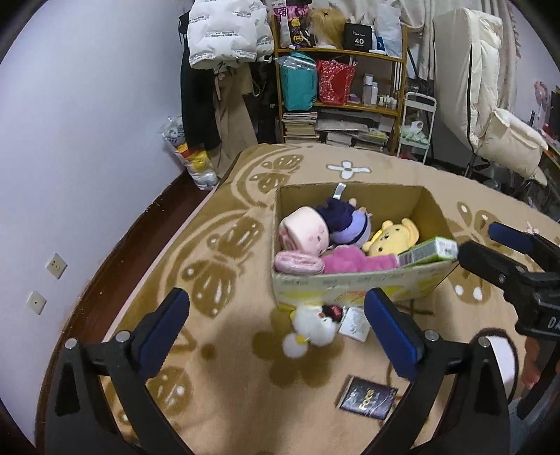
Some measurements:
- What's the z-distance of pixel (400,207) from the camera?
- 12.6in.
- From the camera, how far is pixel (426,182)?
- 18.8in.
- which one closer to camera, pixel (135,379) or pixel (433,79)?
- Pixel (135,379).
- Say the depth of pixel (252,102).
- 42.3in.
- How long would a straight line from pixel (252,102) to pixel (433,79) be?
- 43.3in.
